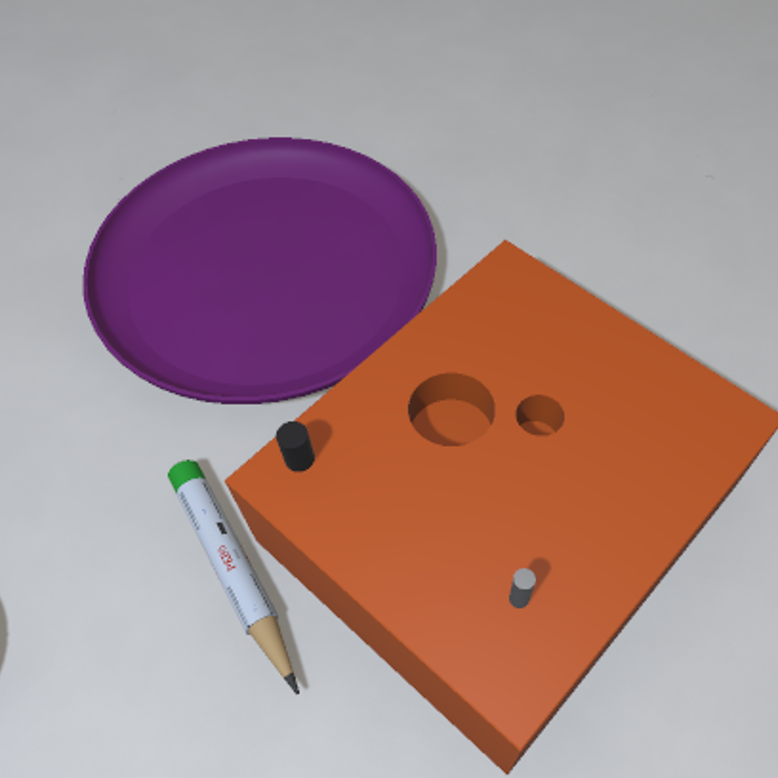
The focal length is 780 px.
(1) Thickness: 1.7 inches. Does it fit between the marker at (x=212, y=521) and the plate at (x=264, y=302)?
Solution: no
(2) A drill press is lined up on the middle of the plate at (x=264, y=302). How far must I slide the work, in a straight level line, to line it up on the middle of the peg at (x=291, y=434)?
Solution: 6.0 inches
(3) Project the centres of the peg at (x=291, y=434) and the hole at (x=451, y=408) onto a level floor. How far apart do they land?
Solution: 2.5 inches
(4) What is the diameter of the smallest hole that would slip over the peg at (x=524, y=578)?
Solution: 0.3 inches
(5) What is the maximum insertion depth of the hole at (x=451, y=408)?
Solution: 0.8 inches
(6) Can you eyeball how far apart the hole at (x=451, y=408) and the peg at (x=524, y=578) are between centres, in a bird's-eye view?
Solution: 3.2 inches
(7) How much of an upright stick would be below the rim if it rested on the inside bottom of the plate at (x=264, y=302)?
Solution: 0.5 inches
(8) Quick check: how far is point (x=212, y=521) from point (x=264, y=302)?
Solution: 5.2 inches
